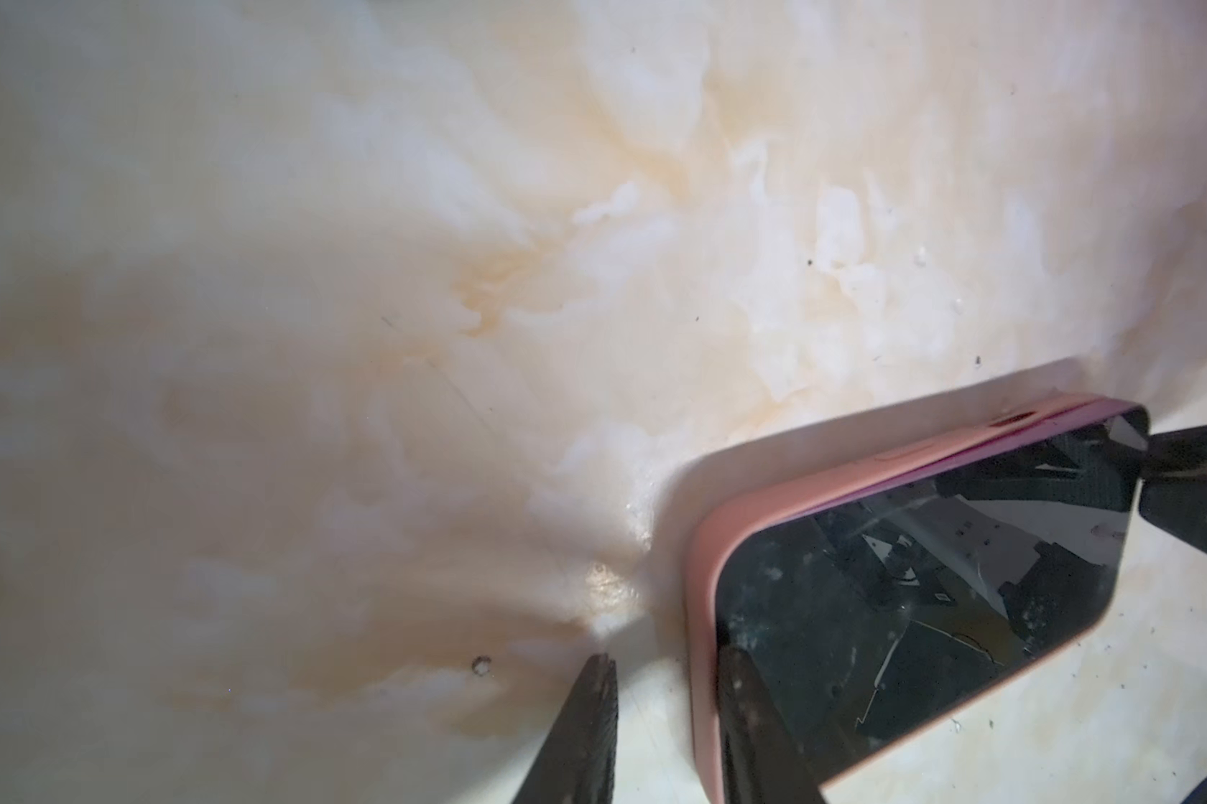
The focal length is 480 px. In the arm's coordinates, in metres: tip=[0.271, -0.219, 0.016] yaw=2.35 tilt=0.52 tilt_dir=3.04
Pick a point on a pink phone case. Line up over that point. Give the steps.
Pink phone case: pixel (797, 497)
Spot straight below the gripper: (643, 662)
Offset right in the picture ≈ 0.031 m
Offset up in the picture ≈ 0.033 m
Picture right, in the arm's axes = (cos(yaw), sin(yaw)) = (cos(2.35), sin(2.35)) = (-0.703, 0.711)
Picture up, in the arm's axes = (-sin(yaw), cos(yaw)) = (-0.711, -0.703)
Move = offset right × picture right + offset up × picture up = 0.031 × (-0.703, 0.711) + 0.033 × (-0.711, -0.703) = (-0.045, -0.001) m
New position = tip + move = (0.271, -0.219) + (-0.045, -0.001) = (0.226, -0.220) m
Distance to move = √((-0.045)² + (-0.001)²) = 0.045 m
Lined up before moving (within 0.02 m)? 0.045 ≥ 0.02, so no
